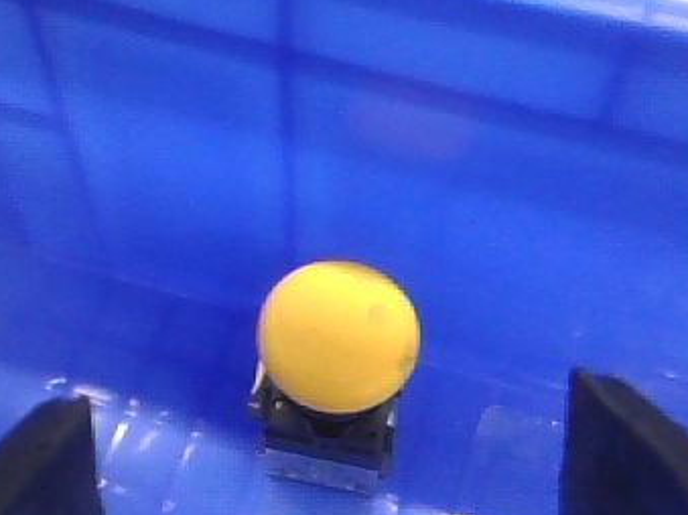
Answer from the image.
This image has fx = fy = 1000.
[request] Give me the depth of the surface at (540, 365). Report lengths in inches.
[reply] 11.7
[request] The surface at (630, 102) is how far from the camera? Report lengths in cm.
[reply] 20.1
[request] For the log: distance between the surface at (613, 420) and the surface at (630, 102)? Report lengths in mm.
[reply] 114
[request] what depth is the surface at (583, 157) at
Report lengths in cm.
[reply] 21.7
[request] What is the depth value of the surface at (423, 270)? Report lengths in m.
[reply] 0.273
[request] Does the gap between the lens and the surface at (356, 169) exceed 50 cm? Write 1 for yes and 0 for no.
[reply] 0
